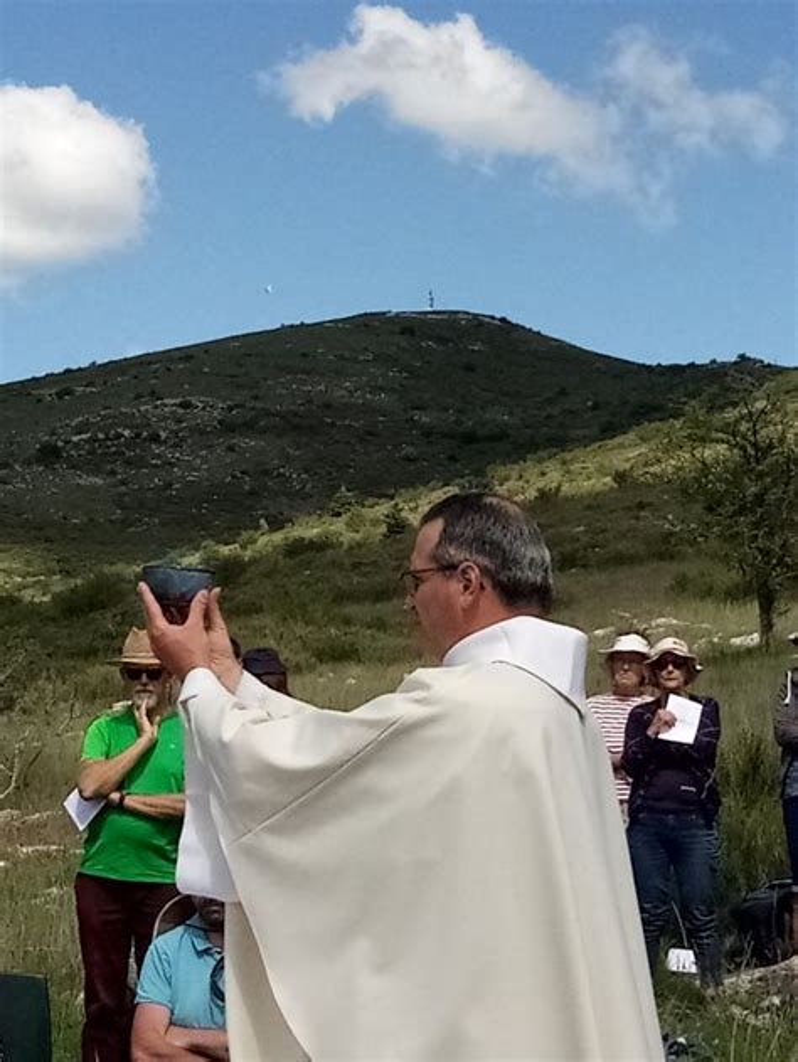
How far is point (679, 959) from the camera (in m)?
6.578
